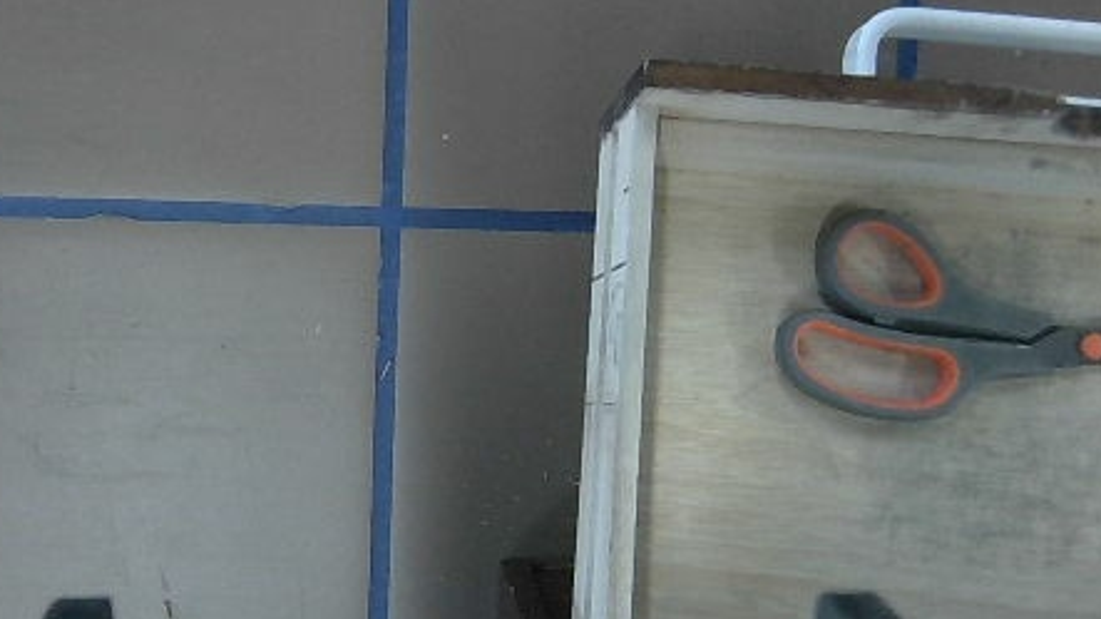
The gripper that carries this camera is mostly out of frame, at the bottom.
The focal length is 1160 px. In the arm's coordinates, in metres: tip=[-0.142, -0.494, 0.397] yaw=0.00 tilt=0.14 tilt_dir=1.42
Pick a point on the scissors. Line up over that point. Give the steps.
Scissors: pixel (910, 339)
Going straight down, the gripper lands at: (408, 351)
Gap right in the picture ≈ 0.185 m
Gap up in the picture ≈ 0.012 m
Picture right, in the arm's axes = (cos(yaw), sin(yaw)) = (cos(0.00), sin(0.00)) = (1.000, 0.000)
Picture up, in the arm's axes = (-sin(yaw), cos(yaw)) = (0.000, 1.000)
Move = gap right × picture right + gap up × picture up = 0.185 × (1.000, 0.000) + 0.012 × (0.000, 1.000) = (0.185, 0.012) m
New position = tip + move = (-0.142, -0.494) + (0.185, 0.012) = (0.043, -0.482) m
Length of the move = √(0.185² + 0.012²) = 0.185 m
Lined up before the move (within 0.02 m)? 0.185 ≥ 0.02, so no
